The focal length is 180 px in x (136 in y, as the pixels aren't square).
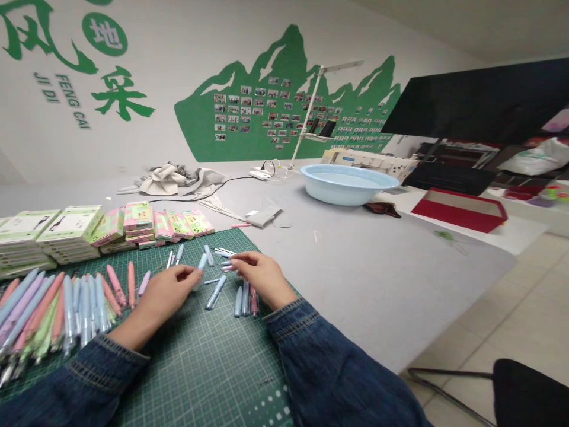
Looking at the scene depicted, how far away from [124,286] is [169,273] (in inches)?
6.40

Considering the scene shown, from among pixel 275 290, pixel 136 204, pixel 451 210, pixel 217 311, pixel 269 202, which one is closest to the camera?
pixel 275 290

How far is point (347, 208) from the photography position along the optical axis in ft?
2.884

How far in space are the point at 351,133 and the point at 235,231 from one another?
212.99 inches

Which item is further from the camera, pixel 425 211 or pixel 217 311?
pixel 425 211

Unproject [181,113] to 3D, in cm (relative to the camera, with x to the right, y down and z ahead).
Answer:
(-144.9, -186.6, 230.7)

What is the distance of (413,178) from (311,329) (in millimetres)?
2680

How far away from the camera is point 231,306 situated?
1.114 ft

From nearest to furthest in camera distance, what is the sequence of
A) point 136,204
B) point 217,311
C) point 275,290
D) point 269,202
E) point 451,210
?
point 275,290 < point 217,311 < point 136,204 < point 269,202 < point 451,210

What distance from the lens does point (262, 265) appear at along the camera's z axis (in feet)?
1.048

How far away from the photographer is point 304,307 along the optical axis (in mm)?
275

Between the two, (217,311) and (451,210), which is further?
(451,210)

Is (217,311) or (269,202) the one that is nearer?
(217,311)

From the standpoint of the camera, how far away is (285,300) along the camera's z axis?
0.275 metres

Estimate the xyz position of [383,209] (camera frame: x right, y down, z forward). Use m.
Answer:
(0.394, -0.023, 0.875)

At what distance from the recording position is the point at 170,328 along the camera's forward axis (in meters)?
0.273

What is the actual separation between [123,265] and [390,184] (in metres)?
1.072

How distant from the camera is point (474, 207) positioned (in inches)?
42.76

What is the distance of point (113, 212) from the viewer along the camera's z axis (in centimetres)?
43.6

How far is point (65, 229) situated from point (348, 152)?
60.46 inches

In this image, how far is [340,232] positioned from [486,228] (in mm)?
607

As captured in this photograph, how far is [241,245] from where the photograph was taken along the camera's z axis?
1.678 ft

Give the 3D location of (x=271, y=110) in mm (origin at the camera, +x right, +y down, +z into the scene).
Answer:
(-235, -2214, 2990)
